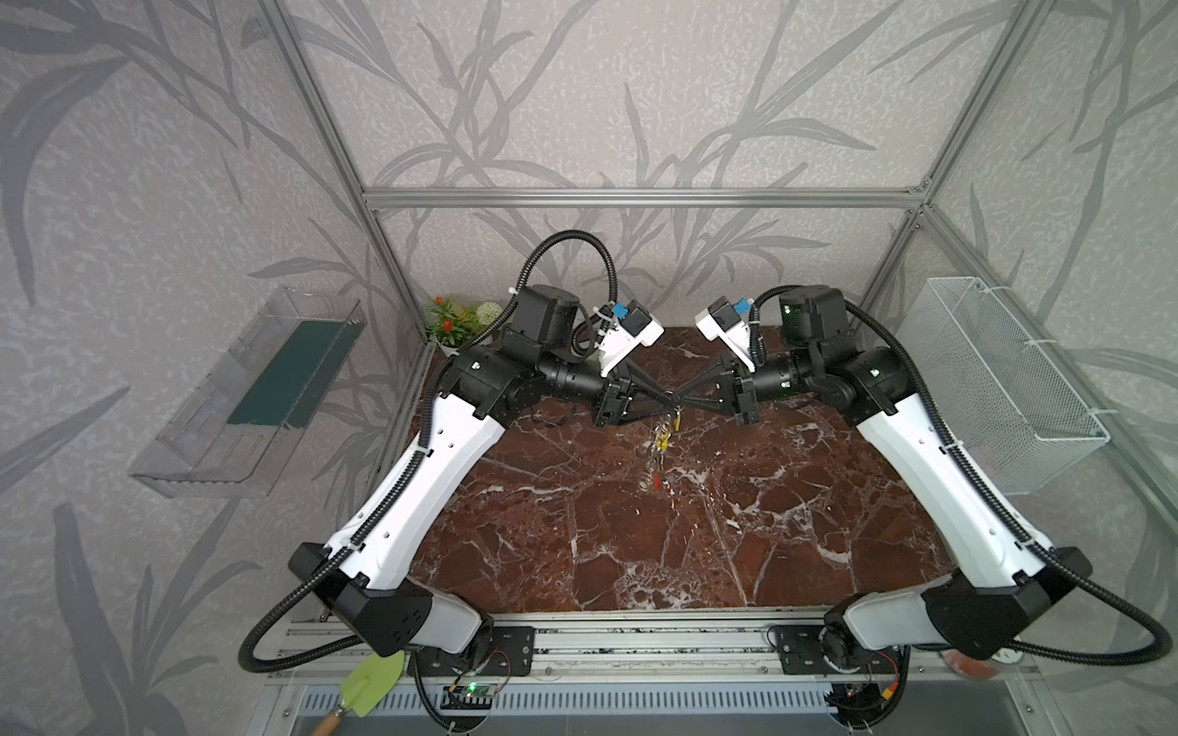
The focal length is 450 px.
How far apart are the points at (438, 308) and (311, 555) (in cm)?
70.9
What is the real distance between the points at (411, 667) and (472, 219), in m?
0.870
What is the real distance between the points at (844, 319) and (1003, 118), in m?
0.629
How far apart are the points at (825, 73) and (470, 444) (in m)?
0.871
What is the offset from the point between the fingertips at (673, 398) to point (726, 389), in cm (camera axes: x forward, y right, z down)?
-2.6, 6.4, -1.4
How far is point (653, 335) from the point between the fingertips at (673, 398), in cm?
10.4
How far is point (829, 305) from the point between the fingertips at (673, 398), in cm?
21.5
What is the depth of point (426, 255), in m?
1.089
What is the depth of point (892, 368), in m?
0.473
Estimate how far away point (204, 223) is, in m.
0.620
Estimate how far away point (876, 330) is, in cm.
50.5
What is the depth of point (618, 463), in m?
0.974
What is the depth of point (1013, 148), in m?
0.778
